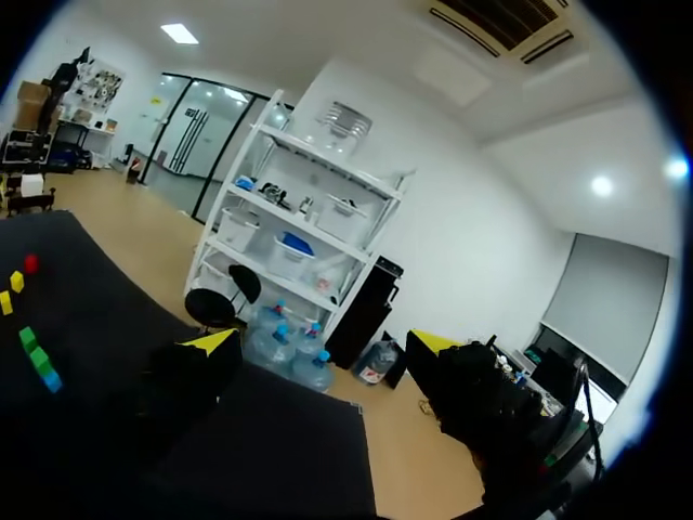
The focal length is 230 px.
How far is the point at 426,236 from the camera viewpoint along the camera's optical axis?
1.906 metres

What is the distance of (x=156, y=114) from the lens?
2826mm

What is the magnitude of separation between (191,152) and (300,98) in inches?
79.74

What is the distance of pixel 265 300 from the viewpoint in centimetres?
177.6

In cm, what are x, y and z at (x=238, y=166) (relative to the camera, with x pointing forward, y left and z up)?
(141.6, 62.8, 58.8)

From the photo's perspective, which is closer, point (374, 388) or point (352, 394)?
point (352, 394)

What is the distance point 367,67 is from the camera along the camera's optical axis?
1.632 meters

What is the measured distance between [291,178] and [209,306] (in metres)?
1.263

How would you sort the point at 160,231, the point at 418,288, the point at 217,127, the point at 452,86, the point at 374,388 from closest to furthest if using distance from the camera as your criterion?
1. the point at 452,86
2. the point at 374,388
3. the point at 418,288
4. the point at 160,231
5. the point at 217,127

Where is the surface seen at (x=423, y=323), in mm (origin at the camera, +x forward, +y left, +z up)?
(2034, -922, -706)

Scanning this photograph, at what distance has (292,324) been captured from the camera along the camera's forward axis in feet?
4.624

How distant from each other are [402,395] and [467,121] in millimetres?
2641

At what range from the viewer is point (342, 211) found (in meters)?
1.454

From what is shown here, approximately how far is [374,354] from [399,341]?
17.78 inches

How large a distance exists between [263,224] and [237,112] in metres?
2.429

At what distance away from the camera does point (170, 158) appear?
3.096 meters

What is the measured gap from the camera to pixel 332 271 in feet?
6.572

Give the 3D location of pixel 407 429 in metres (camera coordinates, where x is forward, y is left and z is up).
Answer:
(1.311, -0.610, -1.398)

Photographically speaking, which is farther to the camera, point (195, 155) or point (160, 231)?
point (195, 155)

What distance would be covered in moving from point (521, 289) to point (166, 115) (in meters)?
6.040

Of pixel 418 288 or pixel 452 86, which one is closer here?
pixel 452 86

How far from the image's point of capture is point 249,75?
270.9 cm

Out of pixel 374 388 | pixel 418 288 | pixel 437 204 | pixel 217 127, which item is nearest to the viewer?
pixel 374 388
